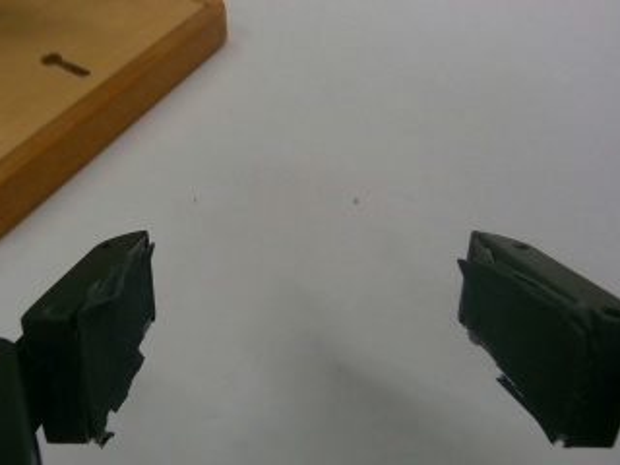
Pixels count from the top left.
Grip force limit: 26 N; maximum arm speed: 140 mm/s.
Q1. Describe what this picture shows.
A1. Two dark gripper fingers with ragged edges are held open above a plain pale surface, with the corner of a brown, raised-edged object at the top left.

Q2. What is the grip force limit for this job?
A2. The grip force limit is 26 N.

Q3. What's the spatial distance between the spot at pixel (70, 398) and the board at (26, 107)?
A3. About 15.1 centimeters.

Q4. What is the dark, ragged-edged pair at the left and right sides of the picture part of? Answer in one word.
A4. Gripper

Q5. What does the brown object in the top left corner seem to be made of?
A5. It seems to be made of wood.

Q6. What's the depth of the spot at pixel (483, 200) in this frame?
A6. About 18.3 centimeters.

